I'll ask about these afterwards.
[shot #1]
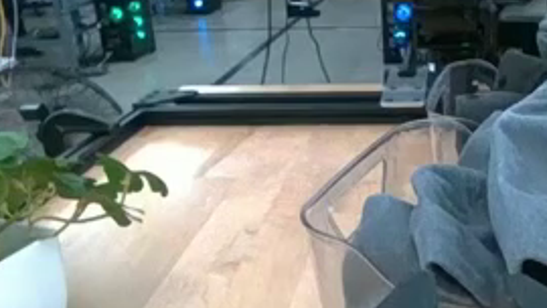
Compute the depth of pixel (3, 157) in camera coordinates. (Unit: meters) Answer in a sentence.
The depth of pixel (3, 157) is 0.365 metres.

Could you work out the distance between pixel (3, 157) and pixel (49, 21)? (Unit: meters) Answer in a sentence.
The actual distance between pixel (3, 157) and pixel (49, 21) is close to 4.813 metres.

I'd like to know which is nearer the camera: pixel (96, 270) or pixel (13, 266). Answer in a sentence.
Between pixel (96, 270) and pixel (13, 266), the one that comes first in depth is pixel (13, 266).

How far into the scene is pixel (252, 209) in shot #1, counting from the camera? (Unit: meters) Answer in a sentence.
The camera sees pixel (252, 209) in shot #1 at a depth of 0.572 metres.

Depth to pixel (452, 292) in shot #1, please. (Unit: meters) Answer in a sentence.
The depth of pixel (452, 292) in shot #1 is 0.248 metres.

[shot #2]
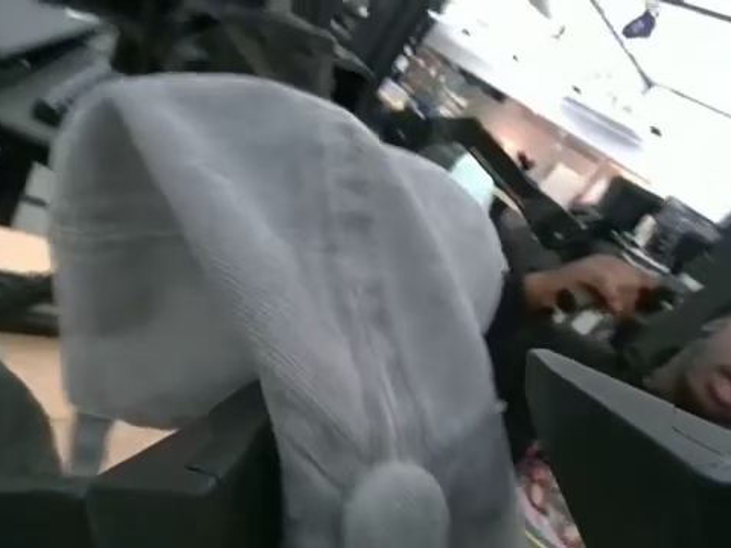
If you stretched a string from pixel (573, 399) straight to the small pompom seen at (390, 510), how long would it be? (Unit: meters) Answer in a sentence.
The distance separating pixel (573, 399) and the small pompom seen at (390, 510) is roughly 0.037 metres.

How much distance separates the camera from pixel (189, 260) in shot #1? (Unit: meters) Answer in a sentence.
As far as I can tell, pixel (189, 260) in shot #1 is 0.503 metres from the camera.

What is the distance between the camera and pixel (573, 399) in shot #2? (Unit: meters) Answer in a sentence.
Pixel (573, 399) in shot #2 sits 0.084 metres from the camera.

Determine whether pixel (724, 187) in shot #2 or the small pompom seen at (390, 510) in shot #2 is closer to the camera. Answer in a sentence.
Of pixel (724, 187) in shot #2 and the small pompom seen at (390, 510) in shot #2, nearest the camera position is the small pompom seen at (390, 510) in shot #2.

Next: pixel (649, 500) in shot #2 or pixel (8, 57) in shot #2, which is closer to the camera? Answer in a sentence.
Depth-wise, of pixel (649, 500) in shot #2 and pixel (8, 57) in shot #2, the nearer is pixel (649, 500) in shot #2.

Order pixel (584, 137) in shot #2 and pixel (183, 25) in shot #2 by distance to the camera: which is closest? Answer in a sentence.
In the comparison between pixel (584, 137) in shot #2 and pixel (183, 25) in shot #2, the closer to the camera is pixel (183, 25) in shot #2.

